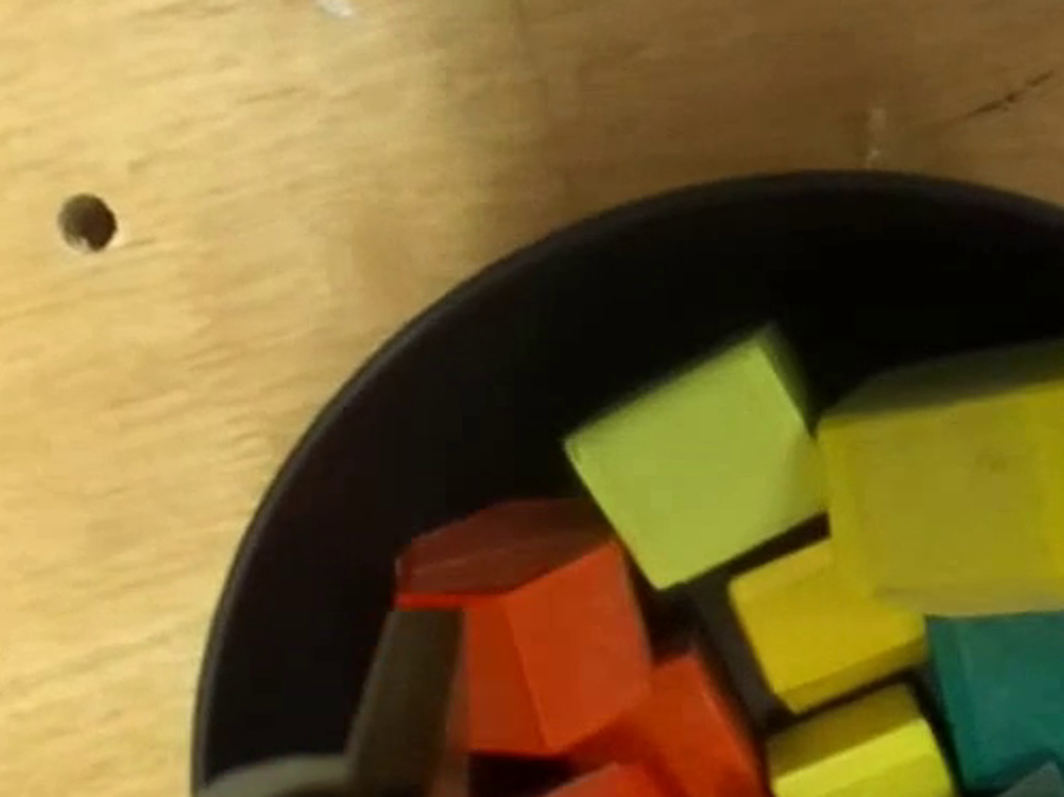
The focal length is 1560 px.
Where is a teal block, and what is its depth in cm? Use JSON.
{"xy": [1056, 678], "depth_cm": 23.8}
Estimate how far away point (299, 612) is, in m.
0.22
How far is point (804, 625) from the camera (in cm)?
24.6
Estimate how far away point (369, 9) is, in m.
0.25
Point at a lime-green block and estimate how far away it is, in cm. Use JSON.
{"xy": [696, 465], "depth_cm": 22.8}
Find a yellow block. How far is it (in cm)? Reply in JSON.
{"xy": [858, 768], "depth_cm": 24.8}
